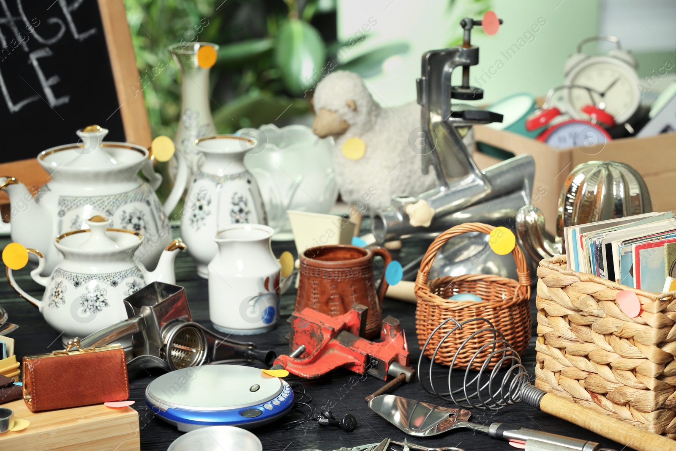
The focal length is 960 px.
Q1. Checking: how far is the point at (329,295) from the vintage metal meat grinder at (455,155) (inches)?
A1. 10.1

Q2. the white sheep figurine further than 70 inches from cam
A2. No

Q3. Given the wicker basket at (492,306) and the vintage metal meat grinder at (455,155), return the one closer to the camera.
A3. wicker basket

